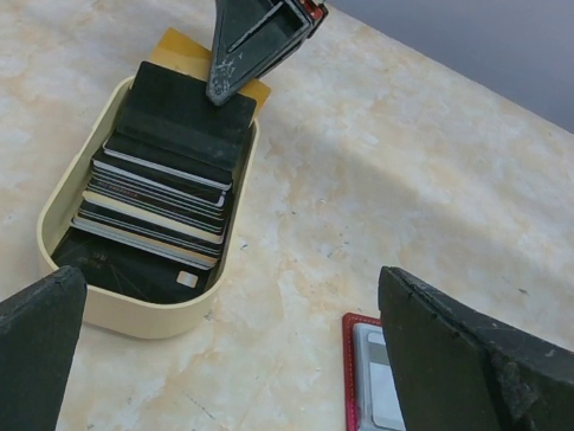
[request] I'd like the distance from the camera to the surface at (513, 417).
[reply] ~8.3 centimetres.
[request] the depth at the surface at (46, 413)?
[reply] ~11.4 centimetres.
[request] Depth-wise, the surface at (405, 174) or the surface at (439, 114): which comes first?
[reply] The surface at (405, 174).
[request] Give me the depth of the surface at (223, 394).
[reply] ~26.9 centimetres.
